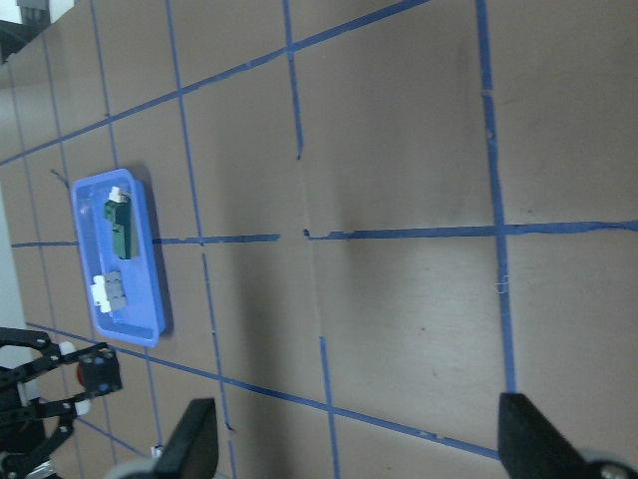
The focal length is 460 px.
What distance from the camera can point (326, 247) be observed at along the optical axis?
599mm

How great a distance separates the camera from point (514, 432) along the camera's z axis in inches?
5.24

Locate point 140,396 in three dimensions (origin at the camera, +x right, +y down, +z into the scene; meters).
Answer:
(-0.388, 0.337, 0.994)

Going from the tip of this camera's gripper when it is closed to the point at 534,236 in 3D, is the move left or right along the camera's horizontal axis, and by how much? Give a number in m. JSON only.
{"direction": "right", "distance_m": 0.189}

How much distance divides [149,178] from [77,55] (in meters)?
0.338

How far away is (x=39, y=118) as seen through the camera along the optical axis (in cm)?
110.5

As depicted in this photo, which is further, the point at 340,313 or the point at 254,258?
the point at 254,258

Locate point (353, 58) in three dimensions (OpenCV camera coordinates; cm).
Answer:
(3.7, -20.7, 53.1)

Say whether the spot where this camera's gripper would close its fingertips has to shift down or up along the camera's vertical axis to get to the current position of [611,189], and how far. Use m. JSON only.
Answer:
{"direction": "up", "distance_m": 0.100}

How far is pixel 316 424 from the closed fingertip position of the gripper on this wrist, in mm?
538

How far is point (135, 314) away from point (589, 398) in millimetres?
816

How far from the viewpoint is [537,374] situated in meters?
0.452

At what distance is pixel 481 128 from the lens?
1.483ft

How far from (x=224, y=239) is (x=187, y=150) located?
161 millimetres

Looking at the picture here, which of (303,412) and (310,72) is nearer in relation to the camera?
(310,72)

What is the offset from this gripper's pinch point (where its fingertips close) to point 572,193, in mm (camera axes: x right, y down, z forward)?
(211, -99, 250)

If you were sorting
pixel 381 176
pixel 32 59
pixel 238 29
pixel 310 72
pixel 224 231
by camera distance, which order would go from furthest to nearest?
1. pixel 32 59
2. pixel 224 231
3. pixel 238 29
4. pixel 310 72
5. pixel 381 176

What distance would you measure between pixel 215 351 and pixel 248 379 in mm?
86

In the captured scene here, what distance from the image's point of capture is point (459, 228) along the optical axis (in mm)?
482

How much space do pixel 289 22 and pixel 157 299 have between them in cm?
53.6

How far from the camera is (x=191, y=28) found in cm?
70.2

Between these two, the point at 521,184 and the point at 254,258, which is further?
the point at 254,258

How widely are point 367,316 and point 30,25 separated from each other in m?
1.133

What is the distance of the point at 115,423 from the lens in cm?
109.8

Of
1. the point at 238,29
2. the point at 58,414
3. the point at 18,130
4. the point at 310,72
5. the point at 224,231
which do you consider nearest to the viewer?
the point at 58,414

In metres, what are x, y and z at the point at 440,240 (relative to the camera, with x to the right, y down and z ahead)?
(0.128, 0.002, 0.497)

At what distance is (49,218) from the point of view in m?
1.157
